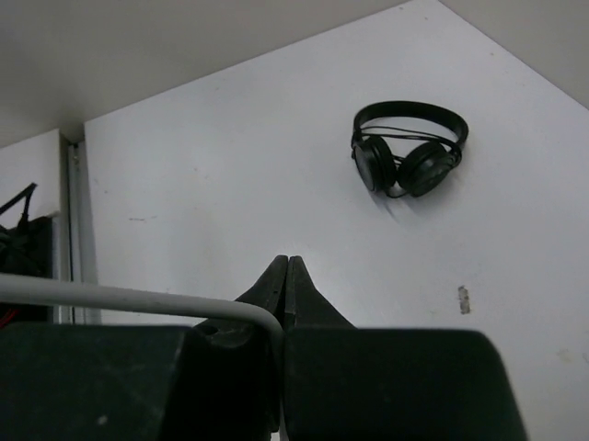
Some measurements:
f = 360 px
the padded earcup @ x=426, y=165 left-right offset ... 6 inches to the right.
the padded earcup @ x=426, y=165 depth ... 16 inches.
